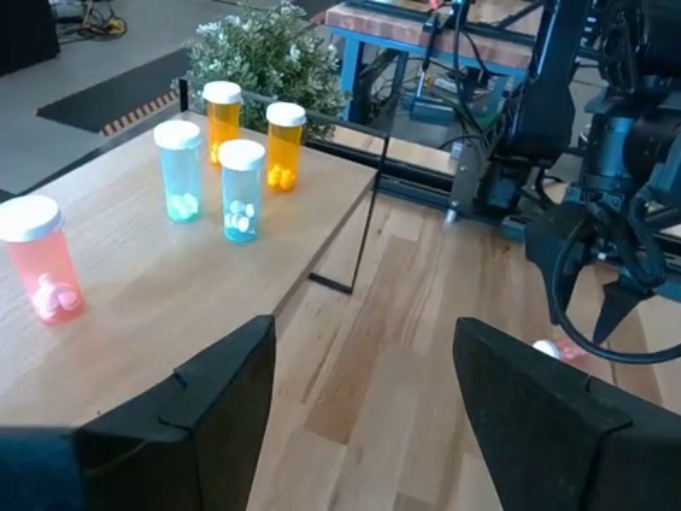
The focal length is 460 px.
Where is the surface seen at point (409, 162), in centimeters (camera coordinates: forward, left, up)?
(70.6, -10.5, 14.2)

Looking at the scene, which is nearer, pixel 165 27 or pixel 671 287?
pixel 671 287

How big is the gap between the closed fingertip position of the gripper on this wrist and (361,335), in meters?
0.345

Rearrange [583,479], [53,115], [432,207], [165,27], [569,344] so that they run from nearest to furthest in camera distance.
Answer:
1. [583,479]
2. [569,344]
3. [432,207]
4. [53,115]
5. [165,27]

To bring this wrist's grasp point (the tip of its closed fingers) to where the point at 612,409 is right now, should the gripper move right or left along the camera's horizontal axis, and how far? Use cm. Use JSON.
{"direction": "right", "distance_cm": 3.0}

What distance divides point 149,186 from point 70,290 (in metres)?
0.126

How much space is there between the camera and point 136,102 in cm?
269.4

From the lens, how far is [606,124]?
0.350m

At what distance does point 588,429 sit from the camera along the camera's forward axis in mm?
63

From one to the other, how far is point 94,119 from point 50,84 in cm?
57.8

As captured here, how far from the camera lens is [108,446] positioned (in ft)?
0.116

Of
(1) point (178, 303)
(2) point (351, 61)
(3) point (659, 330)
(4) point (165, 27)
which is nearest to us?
(1) point (178, 303)

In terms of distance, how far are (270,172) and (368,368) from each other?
19.6cm

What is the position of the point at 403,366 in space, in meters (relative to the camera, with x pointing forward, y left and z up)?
(0.426, -0.058, -0.103)

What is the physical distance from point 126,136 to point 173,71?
1010mm

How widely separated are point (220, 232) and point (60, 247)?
0.107 metres

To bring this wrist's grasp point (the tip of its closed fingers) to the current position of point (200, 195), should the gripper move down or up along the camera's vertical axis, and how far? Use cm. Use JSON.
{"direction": "up", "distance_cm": 6.4}

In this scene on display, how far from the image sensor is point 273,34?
49.6cm

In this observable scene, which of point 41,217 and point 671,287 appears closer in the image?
point 41,217

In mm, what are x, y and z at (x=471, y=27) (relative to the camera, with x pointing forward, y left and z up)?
(1639, -466, 810)

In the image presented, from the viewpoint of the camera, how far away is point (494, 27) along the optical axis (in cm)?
165.7

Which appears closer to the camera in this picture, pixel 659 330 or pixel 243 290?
pixel 243 290

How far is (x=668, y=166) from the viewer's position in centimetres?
30.6

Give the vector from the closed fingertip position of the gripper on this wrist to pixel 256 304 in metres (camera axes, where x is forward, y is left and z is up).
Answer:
(0.150, 0.056, -0.008)

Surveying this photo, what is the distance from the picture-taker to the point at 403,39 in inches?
61.07

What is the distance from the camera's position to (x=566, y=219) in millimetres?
376

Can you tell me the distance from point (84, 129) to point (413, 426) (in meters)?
2.569
